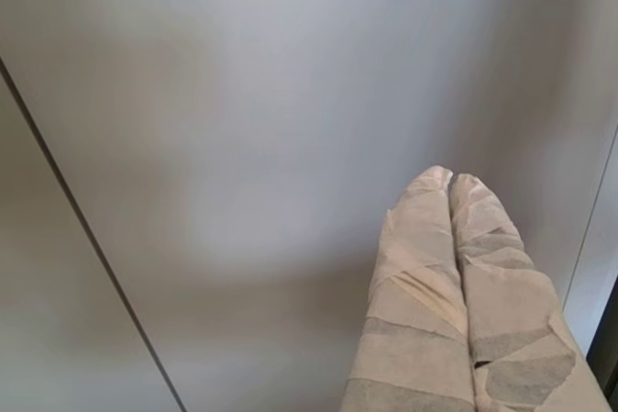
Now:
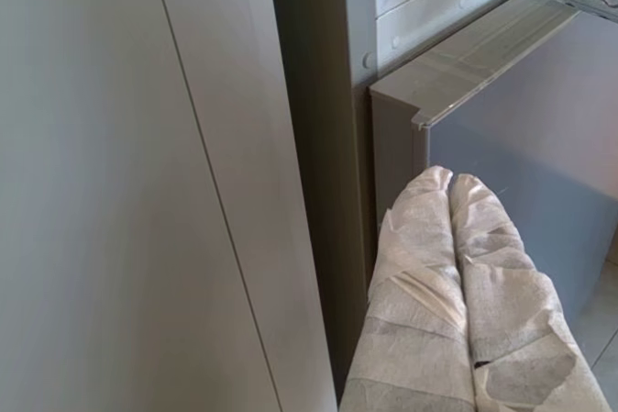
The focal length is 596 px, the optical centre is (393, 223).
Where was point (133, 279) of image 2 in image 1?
[430, 96]
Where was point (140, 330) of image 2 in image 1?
[419, 139]
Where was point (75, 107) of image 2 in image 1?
out of view
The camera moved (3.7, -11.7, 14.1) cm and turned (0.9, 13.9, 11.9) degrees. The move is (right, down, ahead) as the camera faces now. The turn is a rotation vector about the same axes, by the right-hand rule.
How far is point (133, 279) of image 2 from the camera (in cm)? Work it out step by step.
Same point in image 1: (430, 96)
Lens distortion: small
Corrected for the turn = (430, 96) rotated by (-0.9, -13.9, -11.9) degrees = (259, 114)
Disparity in y = 114 - 279 = -165 px
Pixels from centre = 114 - 223 = -109 px
Depth = (focal length * move down - pixels from centre * move ahead) / disparity = (596 * (-11.7) - (-109) * 14.1) / (-165) = (-6973.2 - (-1536.9)) / (-165) = -5436.3 / (-165) = 32.9 cm
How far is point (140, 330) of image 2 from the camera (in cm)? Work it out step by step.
Same point in image 1: (419, 139)
Lens distortion: small
Corrected for the turn = (419, 139) rotated by (-0.9, -13.9, -11.9) degrees = (256, 158)
Disparity in y = 158 - 330 = -172 px
Pixels from centre = 158 - 223 = -65 px
Depth = (focal length * move down - pixels from centre * move ahead) / disparity = (596 * (-11.7) - (-65) * 14.1) / (-172) = (-6973.2 - (-916.5)) / (-172) = -6056.7 / (-172) = 35.2 cm
